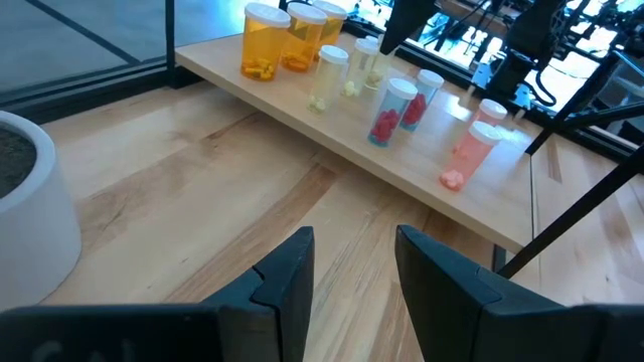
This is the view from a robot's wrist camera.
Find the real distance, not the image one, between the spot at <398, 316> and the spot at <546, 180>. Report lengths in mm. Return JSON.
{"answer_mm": 361}

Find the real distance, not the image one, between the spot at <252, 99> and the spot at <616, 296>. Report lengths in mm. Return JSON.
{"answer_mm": 411}

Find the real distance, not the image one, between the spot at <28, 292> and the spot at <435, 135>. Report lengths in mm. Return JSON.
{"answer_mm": 358}

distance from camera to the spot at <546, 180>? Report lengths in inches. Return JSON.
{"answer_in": 18.0}

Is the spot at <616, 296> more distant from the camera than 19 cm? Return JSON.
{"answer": true}

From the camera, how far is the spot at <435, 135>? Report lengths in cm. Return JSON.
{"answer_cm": 36.6}

